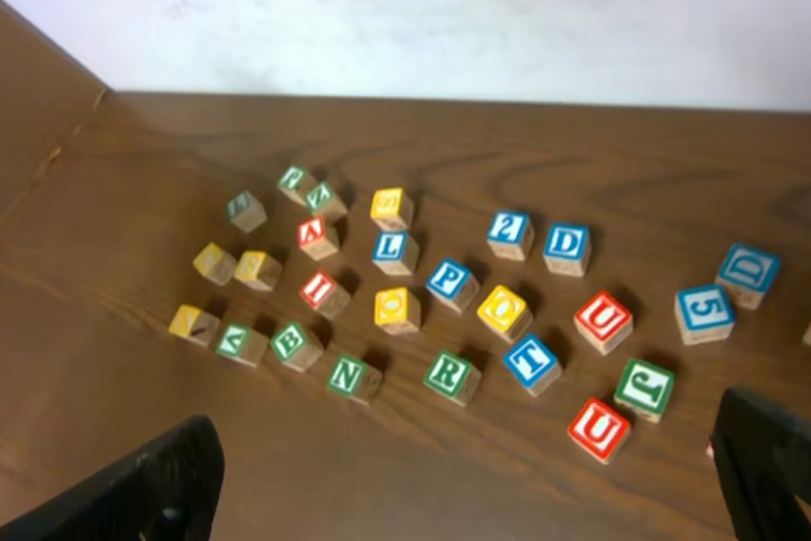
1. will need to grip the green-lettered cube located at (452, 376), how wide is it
4.0 centimeters
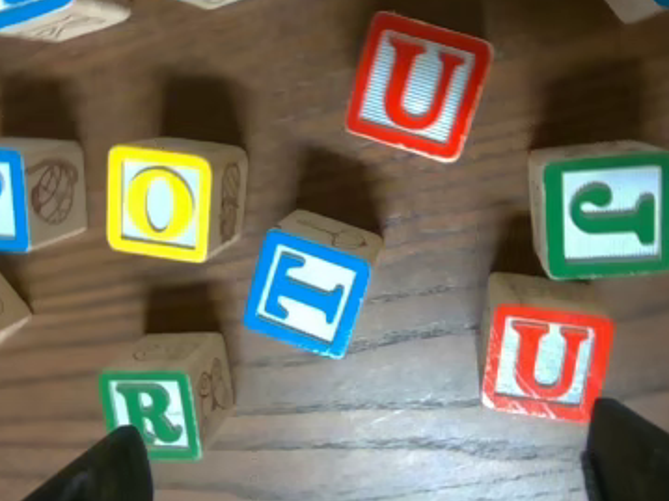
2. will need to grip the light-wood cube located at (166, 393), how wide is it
4.2 centimeters
